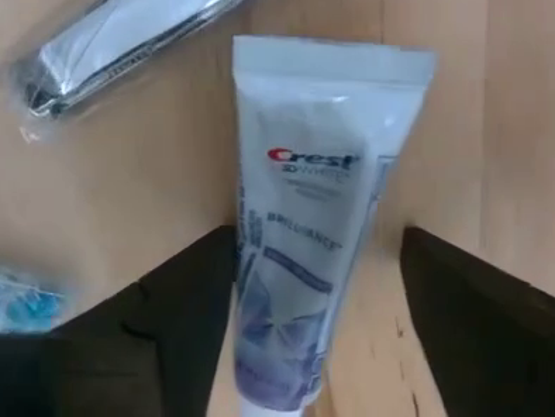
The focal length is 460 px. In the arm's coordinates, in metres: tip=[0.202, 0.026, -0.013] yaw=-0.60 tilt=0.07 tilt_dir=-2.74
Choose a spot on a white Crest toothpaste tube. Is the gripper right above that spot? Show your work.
White Crest toothpaste tube: pixel (321, 220)
Where the gripper would land: (327, 243)
Gap right in the image: about -0.004 m
Gap up in the image: about 0.019 m
Image right, in the arm's axes = (cos(yaw), sin(yaw)) = (cos(-0.60), sin(-0.60)) = (0.825, -0.565)
Image up, in the arm's axes = (-sin(yaw), cos(yaw)) = (0.565, 0.825)
Move = gap right * image right + gap up * image up = -0.004 * (0.825, -0.565) + 0.019 * (0.565, 0.825) = (0.007, 0.018) m
Target = tip + move = (0.202, 0.026) + (0.007, 0.018) = (0.209, 0.044) m
Length of the move = sqrt(0.007^2 + 0.018^2) = 0.019 m
Lined up (within 0.02 m)? 0.019 < 0.02, so yes
